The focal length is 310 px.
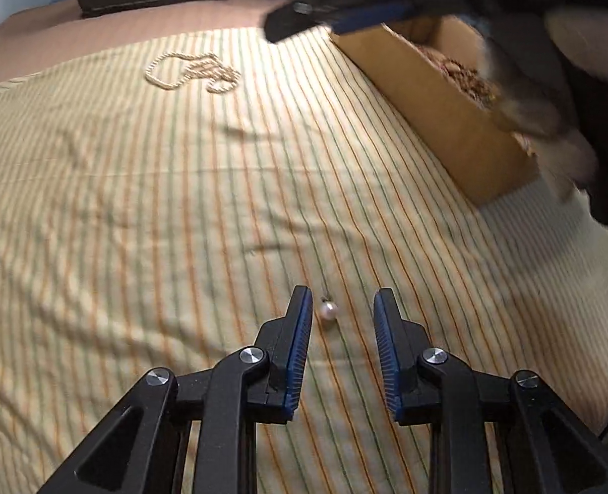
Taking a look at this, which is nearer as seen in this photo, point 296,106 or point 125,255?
point 125,255

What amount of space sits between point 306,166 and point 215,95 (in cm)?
9.8

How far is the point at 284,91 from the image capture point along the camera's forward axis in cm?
22.6

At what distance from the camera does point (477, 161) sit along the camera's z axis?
0.182 metres

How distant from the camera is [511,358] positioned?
151 mm

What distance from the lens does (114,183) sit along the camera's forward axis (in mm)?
161

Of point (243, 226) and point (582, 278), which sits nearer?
point (243, 226)

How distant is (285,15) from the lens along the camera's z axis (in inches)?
4.62

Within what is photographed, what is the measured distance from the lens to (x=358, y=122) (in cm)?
22.2

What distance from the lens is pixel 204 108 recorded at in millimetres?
202

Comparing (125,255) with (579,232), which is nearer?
(125,255)

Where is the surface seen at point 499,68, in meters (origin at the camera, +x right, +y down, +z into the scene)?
(0.080, -0.073, 0.094)

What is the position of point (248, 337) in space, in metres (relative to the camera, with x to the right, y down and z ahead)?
(-0.026, 0.042, 0.138)

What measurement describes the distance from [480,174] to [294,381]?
7.25 inches

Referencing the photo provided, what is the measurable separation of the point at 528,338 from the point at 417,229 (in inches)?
4.25

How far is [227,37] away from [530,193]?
335 millimetres

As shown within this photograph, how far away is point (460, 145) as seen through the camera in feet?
0.623

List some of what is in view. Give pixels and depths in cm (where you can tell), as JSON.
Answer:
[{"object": "striped cloth", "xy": [137, 228], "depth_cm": 15.2}, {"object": "pearl pendant", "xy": [326, 312], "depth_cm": 14.7}, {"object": "pearl bead necklace", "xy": [193, 72]}]
